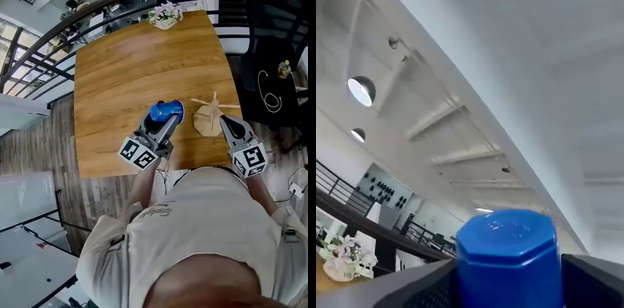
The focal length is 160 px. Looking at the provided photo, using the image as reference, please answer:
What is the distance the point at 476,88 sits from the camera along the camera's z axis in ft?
4.378

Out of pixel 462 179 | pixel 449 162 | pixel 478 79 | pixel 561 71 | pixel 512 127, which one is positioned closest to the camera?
pixel 478 79

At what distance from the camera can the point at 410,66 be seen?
379.5 cm

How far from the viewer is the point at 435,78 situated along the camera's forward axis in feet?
12.320

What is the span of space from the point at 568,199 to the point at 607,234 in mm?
3718

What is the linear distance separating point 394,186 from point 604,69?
8.920 meters

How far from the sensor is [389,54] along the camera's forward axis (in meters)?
3.610

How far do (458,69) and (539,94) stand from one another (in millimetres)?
1339

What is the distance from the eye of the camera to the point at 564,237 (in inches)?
183.67

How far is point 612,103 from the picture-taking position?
1979 millimetres

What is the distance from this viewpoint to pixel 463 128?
4679 millimetres

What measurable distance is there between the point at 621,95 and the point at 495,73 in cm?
212.4

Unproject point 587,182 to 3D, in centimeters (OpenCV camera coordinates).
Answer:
(303.4, 69.3, 343.7)

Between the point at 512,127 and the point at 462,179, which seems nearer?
the point at 512,127

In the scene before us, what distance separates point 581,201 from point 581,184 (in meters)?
0.413

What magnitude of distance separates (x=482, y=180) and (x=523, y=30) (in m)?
5.215

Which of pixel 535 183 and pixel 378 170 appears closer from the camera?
pixel 535 183

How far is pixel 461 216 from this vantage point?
7842 mm

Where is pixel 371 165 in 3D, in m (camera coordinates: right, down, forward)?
(-4.492, 0.413, 7.218)

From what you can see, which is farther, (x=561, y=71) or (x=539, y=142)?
(x=561, y=71)

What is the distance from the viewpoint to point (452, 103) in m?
4.071

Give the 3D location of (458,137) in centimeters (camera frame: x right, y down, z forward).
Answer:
(-35.7, -52.1, 518.9)

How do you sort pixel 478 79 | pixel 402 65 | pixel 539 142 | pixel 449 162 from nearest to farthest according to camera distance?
pixel 478 79
pixel 539 142
pixel 402 65
pixel 449 162
